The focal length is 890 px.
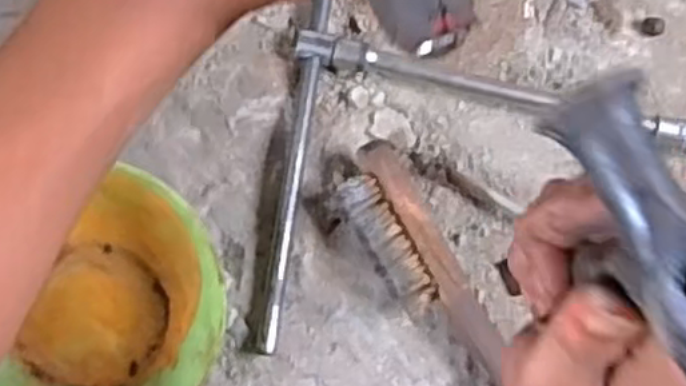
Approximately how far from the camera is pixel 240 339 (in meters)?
0.62

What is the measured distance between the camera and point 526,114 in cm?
65.5

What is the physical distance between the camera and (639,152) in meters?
0.22

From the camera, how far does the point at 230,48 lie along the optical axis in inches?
25.63

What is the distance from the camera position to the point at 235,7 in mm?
300

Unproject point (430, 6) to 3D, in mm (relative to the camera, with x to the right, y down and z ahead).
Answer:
(25, -55, 261)

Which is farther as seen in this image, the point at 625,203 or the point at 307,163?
the point at 307,163

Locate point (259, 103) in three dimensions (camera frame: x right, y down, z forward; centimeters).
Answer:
(-6.1, -6.5, 64.8)

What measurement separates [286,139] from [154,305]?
0.15m

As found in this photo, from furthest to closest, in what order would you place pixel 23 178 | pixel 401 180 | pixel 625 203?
pixel 401 180
pixel 23 178
pixel 625 203

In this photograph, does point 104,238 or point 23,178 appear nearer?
point 23,178

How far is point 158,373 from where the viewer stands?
0.61 metres

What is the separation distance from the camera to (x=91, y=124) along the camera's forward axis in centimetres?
29.2

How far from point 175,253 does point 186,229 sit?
2.8 centimetres

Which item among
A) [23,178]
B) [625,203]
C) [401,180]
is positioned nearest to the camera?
[625,203]

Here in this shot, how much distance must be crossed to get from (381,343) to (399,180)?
11.6 cm

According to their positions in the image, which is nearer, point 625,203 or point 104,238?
point 625,203

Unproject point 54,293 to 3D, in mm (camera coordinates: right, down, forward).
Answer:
(-204, 71, 623)

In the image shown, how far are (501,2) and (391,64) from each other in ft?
0.32

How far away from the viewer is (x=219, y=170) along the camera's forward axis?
0.65 metres

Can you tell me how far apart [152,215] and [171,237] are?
0.02 metres

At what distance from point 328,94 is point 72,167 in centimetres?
37.4

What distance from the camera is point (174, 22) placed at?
0.970 feet
